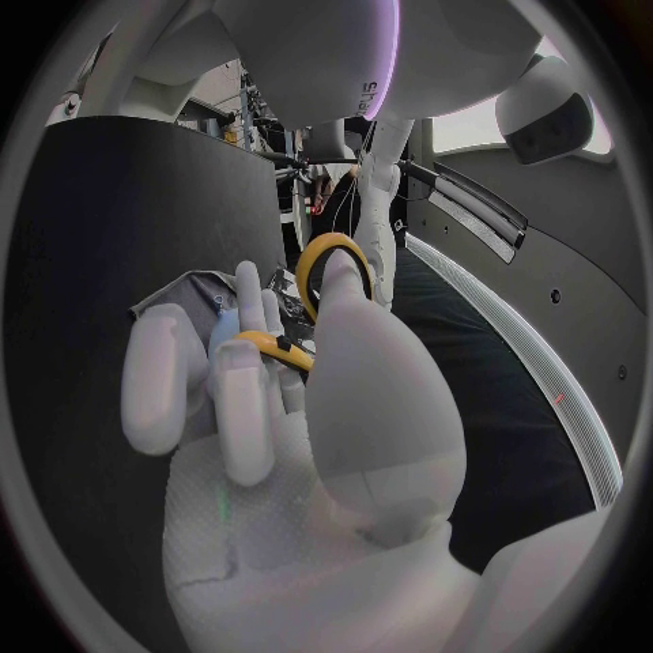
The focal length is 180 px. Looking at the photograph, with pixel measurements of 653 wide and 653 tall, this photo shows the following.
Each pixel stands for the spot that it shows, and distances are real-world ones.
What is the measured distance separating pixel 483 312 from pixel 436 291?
1.786 feet

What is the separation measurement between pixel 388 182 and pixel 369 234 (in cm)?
15.6

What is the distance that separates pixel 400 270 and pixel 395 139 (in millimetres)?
1982

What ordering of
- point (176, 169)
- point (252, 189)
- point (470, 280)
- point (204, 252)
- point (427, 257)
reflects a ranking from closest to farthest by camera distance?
point (176, 169) → point (204, 252) → point (252, 189) → point (470, 280) → point (427, 257)

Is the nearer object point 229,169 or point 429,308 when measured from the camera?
point 229,169

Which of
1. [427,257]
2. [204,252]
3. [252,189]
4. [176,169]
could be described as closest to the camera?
[176,169]

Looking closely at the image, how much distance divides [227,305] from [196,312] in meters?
0.09

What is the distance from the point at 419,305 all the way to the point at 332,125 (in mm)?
1411

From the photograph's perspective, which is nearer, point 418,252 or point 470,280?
point 470,280

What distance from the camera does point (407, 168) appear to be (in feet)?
2.00

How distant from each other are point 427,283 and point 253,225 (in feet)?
6.47

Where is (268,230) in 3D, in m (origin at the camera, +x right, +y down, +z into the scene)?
(-0.192, -0.277, 0.612)

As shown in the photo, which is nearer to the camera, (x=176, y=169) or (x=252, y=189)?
(x=176, y=169)

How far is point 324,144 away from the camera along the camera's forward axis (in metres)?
1.09

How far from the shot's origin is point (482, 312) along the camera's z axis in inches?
52.02

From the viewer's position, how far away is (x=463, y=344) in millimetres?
1146

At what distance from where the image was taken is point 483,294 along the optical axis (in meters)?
1.29

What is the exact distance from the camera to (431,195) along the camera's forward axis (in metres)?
0.57

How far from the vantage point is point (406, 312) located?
4.970 ft

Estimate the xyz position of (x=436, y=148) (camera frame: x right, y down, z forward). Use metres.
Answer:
(1.373, -1.707, 1.550)

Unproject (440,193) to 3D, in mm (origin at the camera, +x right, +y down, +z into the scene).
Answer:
(449, -402, 541)

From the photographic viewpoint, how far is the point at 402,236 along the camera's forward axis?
274.3 cm

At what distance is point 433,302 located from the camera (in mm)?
1589
